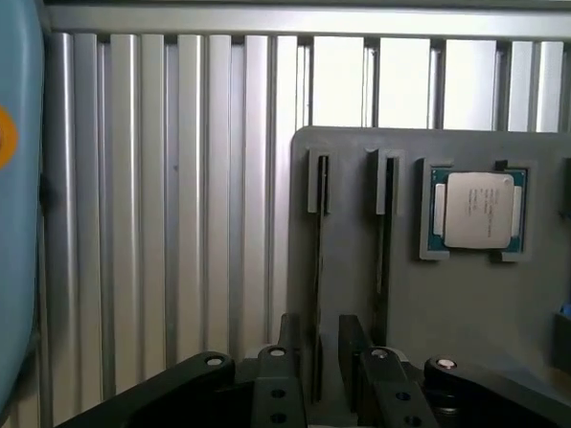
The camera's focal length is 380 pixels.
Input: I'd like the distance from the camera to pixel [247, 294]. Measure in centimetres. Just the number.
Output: 23.3
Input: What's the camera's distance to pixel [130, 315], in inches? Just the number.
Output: 9.2
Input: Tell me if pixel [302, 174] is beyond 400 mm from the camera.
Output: no
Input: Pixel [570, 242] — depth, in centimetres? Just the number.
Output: 22.2
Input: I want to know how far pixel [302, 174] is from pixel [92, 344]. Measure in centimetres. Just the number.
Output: 16.9
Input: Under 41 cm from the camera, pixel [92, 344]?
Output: yes
